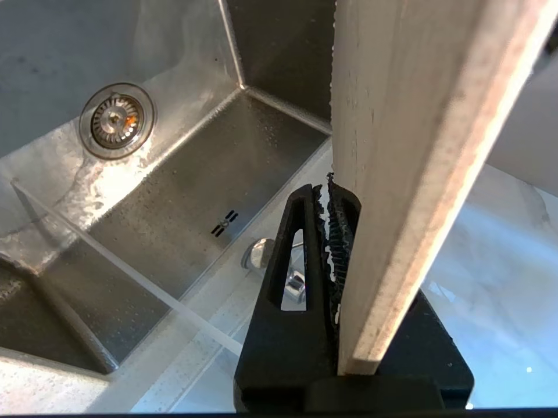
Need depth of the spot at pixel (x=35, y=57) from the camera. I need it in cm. approx. 42.3 cm
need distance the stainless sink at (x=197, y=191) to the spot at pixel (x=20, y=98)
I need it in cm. approx. 26.0 cm
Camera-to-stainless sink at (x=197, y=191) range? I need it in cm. approx. 60.9 cm
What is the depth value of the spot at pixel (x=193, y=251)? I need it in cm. approx. 56.1 cm
